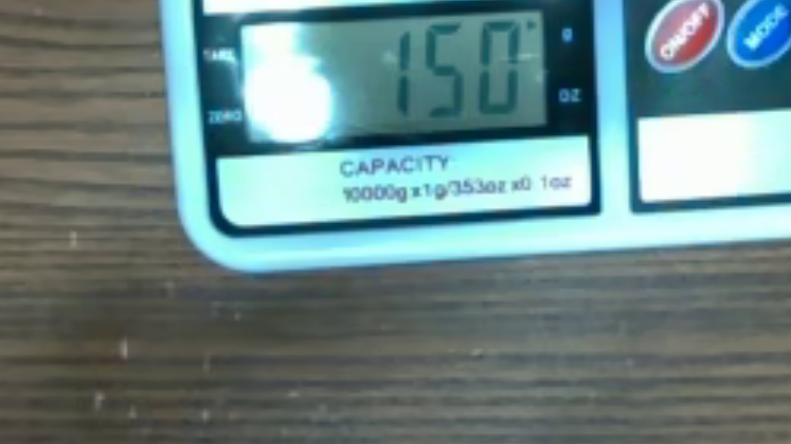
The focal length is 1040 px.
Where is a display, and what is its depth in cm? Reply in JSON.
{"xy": [427, 74], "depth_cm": 17.9}
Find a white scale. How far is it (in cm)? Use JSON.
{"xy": [570, 26], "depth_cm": 17.8}
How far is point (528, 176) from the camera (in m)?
0.181
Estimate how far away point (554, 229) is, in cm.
18.3
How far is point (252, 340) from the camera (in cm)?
19.5
